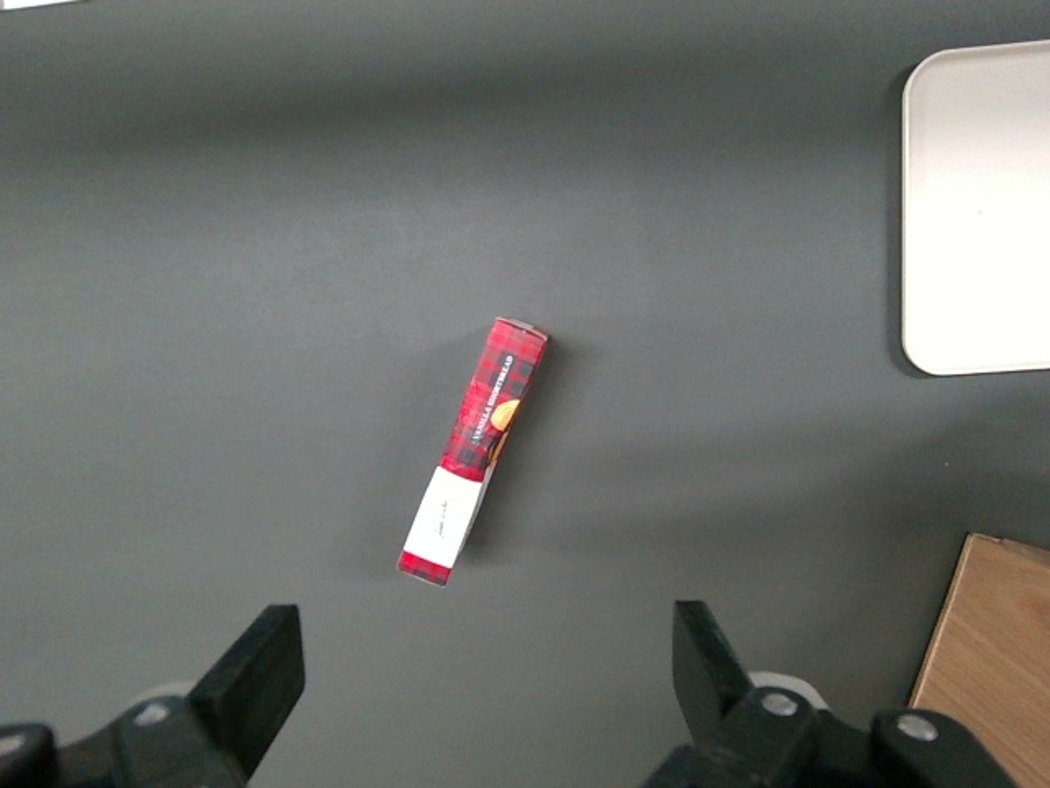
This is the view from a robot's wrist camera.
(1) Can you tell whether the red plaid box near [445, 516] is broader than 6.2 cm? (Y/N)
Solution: N
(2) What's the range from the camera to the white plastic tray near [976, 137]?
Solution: 51.9 cm
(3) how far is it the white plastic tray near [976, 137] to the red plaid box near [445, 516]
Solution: 52.9 cm
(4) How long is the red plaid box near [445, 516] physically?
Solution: 21.3 cm
